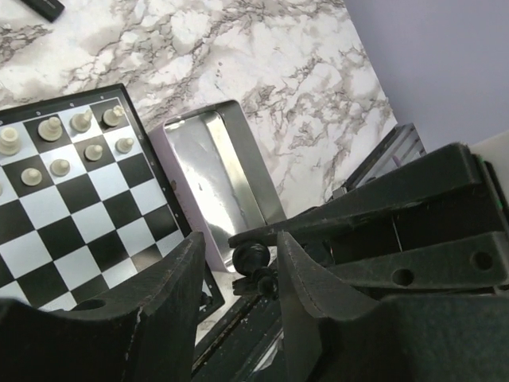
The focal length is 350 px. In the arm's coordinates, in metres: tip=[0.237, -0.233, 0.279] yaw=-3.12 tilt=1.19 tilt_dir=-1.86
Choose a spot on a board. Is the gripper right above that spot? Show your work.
Board: at (41, 246)
Spot straight below the gripper: (97, 255)
Error right in the picture: about -0.049 m
Error up in the picture: about 0.007 m
Picture right, in the arm's axes = (cos(yaw), sin(yaw)) = (cos(-3.12), sin(-3.12)) = (-1.000, -0.022)
Picture up, in the arm's axes = (-sin(yaw), cos(yaw)) = (0.022, -1.000)
Move = error right * picture right + error up * picture up = -0.049 * (-1.000, -0.022) + 0.007 * (0.022, -1.000) = (0.049, -0.006) m
Goal = tip + move = (0.237, -0.233) + (0.049, -0.006) = (0.286, -0.239) m
Length of the move = sqrt(0.049^2 + (-0.006)^2) = 0.049 m
Lined up (within 0.02 m)? 0.049 >= 0.02, so no
